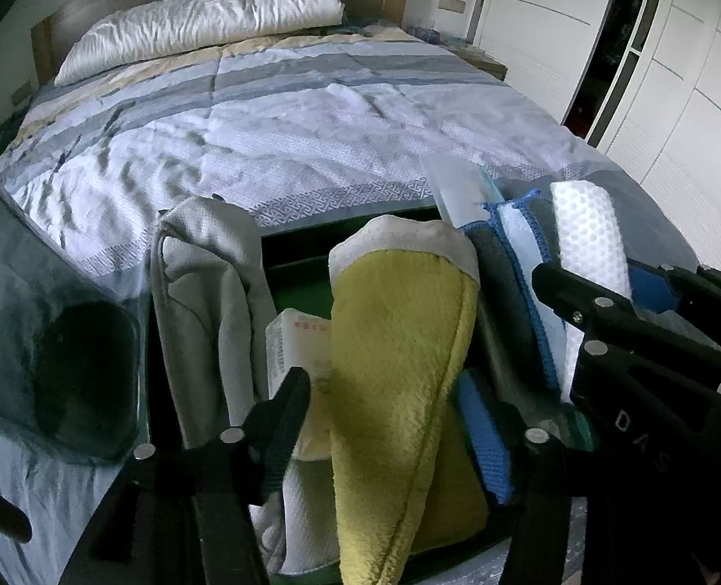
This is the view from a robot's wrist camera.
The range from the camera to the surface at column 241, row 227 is 20 centimeters.
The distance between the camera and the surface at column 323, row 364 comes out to 14 centimeters.
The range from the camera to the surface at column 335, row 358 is 14 centimeters.
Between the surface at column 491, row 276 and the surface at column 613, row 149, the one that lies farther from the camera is the surface at column 613, row 149.
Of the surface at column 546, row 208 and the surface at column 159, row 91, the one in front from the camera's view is the surface at column 546, row 208.
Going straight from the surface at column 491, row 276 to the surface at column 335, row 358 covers 11 centimeters.
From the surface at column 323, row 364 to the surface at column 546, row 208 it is 17 centimeters.
